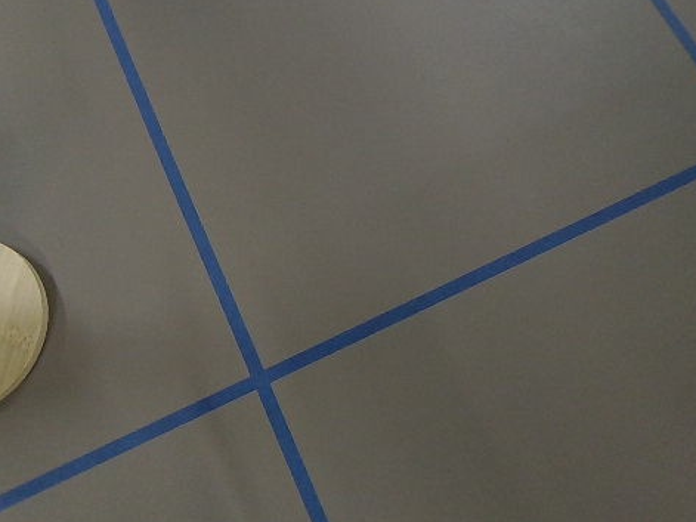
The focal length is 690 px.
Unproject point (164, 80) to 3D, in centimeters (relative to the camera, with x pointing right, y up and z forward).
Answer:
(-14.2, 14.0, 53.0)

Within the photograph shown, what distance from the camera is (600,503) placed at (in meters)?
0.444

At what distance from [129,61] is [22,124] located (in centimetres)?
9.4

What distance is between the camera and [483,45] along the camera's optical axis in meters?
0.527

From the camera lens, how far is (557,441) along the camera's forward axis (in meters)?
0.454

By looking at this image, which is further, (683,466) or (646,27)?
(646,27)

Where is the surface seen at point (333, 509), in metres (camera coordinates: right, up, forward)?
(-0.009, -0.160, 0.450)

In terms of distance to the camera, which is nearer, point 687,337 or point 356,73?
point 687,337

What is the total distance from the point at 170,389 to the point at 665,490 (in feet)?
1.086

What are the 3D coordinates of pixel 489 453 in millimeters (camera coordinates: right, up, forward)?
(93, -126, 455)

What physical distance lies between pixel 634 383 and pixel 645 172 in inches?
6.02

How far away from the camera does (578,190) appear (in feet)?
1.626

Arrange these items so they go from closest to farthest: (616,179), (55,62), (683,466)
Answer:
(683,466) → (616,179) → (55,62)

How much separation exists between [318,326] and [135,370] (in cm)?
12.9

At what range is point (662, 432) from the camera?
45.3cm

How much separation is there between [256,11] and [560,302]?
0.324m

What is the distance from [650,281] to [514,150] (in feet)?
0.436

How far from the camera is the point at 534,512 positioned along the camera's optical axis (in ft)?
1.459

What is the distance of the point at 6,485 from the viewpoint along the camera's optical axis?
0.462m

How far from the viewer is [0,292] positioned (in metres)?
0.481

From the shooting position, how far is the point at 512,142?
1.662 ft

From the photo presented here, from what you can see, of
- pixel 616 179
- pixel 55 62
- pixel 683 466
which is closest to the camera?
pixel 683 466

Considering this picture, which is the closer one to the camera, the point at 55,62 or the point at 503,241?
the point at 503,241
